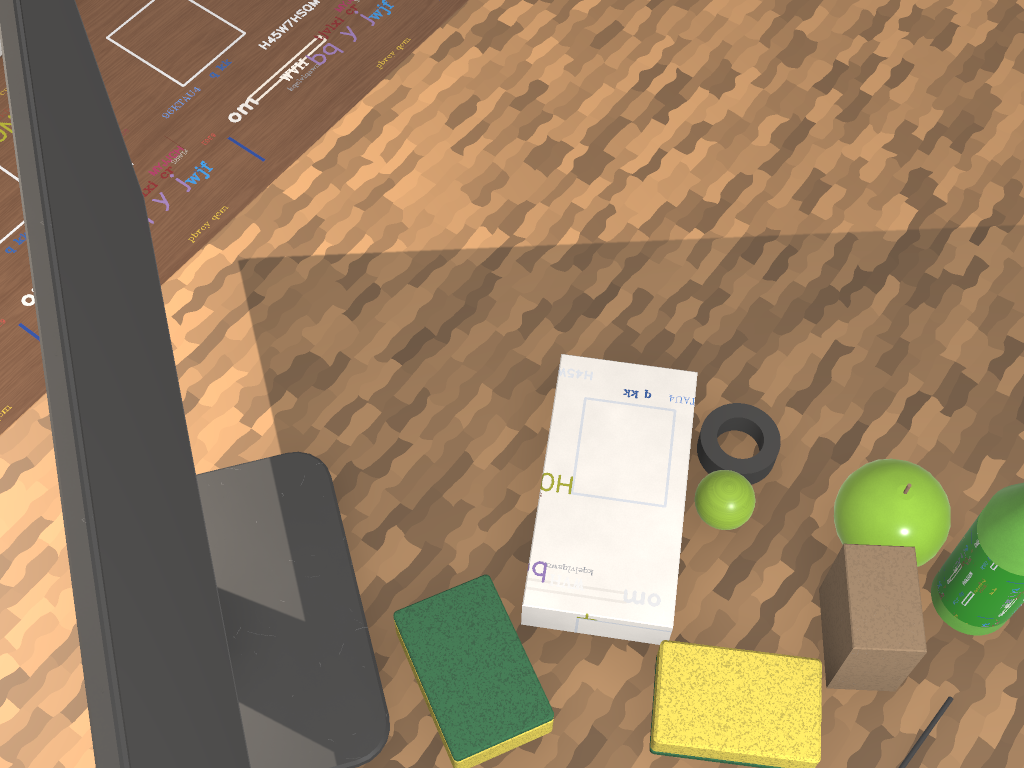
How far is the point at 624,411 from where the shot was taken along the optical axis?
3.050 ft

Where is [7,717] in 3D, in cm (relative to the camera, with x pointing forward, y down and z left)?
(85.4, 20.6, 31.2)

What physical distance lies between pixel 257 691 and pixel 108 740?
0.460 metres

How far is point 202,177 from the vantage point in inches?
74.53

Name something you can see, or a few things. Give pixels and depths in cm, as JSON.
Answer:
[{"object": "ball", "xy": [724, 500], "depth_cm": 89.4}]

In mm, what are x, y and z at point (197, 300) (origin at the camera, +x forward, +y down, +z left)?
(1012, -61, 231)

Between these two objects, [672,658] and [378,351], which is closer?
[672,658]

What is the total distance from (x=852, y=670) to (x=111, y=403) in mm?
495

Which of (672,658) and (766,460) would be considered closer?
(672,658)

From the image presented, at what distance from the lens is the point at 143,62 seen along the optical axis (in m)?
1.998

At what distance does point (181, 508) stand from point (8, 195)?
1302mm

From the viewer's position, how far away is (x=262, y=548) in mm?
902

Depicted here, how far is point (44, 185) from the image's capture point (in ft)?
1.687

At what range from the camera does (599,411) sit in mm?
929

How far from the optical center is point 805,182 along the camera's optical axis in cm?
107.4

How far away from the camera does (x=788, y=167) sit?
1.082m

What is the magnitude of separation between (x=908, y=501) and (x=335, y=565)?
367mm

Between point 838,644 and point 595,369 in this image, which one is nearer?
point 838,644
